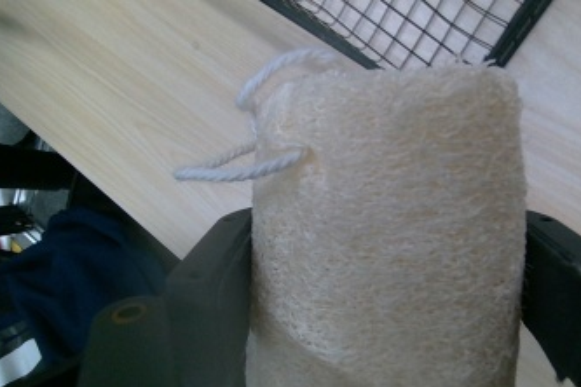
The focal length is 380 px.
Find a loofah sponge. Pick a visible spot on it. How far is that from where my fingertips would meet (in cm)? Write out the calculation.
Where the fingertips would meet: pixel (378, 230), depth ≈ 11.2 cm
Loofah sponge: pixel (391, 222), depth ≈ 6.8 cm
Ahead = object depth - fingertip depth = 6.8 - 11.2 = -4.4 cm
Right of the fingertips ≈ -0.1 cm
Down from the fingertips ≈ -0.4 cm
Distance = √(ahead² + right² + down²) = √((-4.4)² + (-0.1)² + (-0.4)²) = 4.4 cm
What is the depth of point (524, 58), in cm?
20.2
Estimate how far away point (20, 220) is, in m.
1.306
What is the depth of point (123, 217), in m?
0.404
